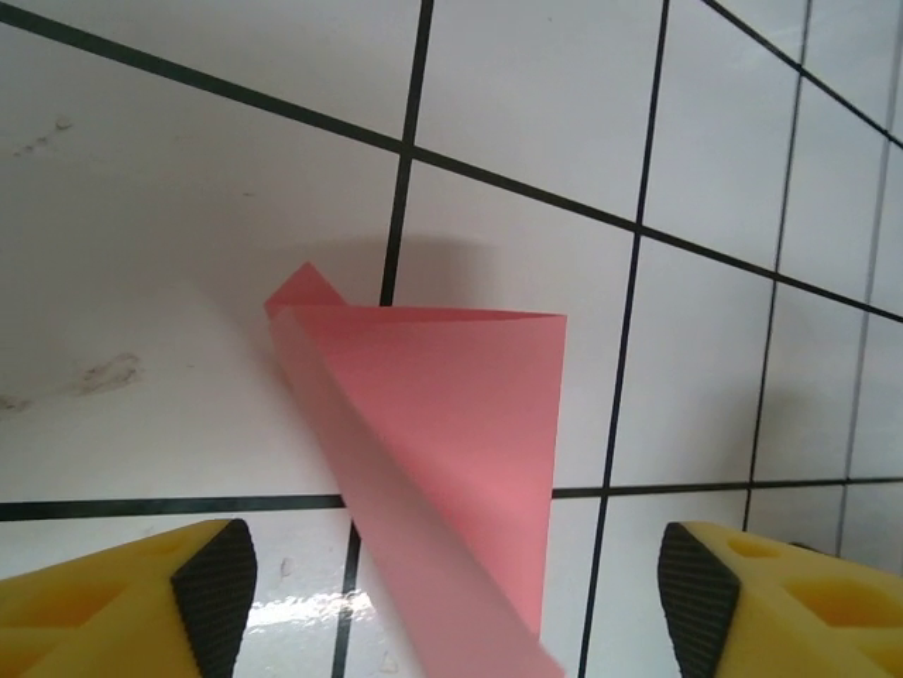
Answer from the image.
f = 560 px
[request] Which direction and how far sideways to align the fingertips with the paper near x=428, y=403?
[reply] Left: 0.7 centimetres.
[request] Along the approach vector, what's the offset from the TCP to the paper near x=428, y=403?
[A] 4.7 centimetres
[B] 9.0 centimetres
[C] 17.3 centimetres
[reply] A
